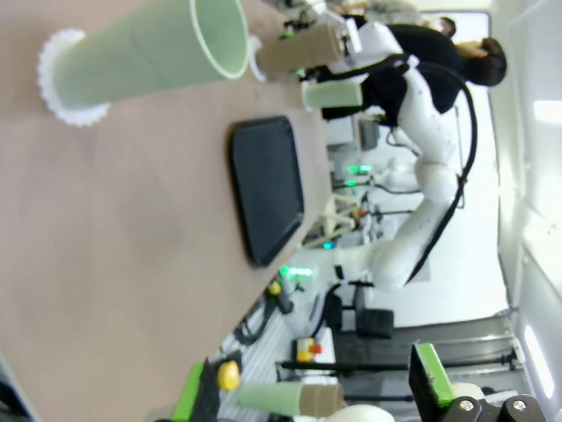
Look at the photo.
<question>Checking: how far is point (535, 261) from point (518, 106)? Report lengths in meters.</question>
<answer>1.62 metres</answer>
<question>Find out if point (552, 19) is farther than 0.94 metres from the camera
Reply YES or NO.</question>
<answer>YES</answer>
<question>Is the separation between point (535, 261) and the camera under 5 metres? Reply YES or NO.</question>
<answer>YES</answer>
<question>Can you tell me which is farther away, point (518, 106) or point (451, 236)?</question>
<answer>point (451, 236)</answer>
